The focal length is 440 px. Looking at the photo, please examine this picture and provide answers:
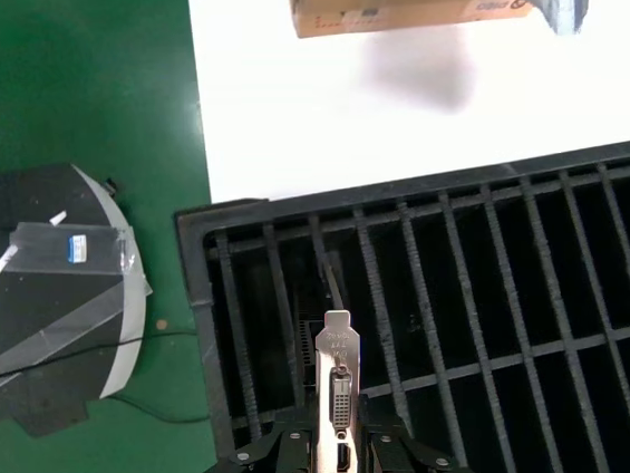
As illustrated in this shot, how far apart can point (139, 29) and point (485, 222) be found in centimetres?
118.5

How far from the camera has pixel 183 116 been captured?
46.43 inches

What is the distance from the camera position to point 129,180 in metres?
1.140

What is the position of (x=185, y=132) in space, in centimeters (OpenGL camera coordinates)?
(-34.7, 27.9, -117.3)

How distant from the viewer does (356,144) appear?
52.2cm

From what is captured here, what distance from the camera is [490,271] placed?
1.290ft

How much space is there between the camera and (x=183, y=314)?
1.101 meters

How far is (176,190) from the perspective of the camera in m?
1.147

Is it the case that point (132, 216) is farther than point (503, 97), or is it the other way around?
point (132, 216)

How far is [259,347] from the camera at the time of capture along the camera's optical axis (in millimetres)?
404

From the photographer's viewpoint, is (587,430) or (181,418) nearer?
(587,430)

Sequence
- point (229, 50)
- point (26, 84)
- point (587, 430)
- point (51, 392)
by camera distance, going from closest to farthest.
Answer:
1. point (587, 430)
2. point (229, 50)
3. point (51, 392)
4. point (26, 84)

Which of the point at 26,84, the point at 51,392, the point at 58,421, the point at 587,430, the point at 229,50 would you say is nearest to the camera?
the point at 587,430

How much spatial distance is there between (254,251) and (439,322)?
0.182 meters

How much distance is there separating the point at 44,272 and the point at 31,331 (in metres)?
0.121

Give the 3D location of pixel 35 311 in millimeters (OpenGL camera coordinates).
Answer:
(-573, -154, -881)

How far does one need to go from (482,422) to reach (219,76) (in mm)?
464

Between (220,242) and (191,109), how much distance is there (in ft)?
3.030

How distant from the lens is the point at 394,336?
404mm

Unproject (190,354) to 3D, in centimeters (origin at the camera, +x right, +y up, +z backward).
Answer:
(-31.6, -29.8, -109.9)

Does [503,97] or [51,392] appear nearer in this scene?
[503,97]

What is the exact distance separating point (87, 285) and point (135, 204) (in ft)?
0.970

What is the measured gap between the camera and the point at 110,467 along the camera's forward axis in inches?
40.89
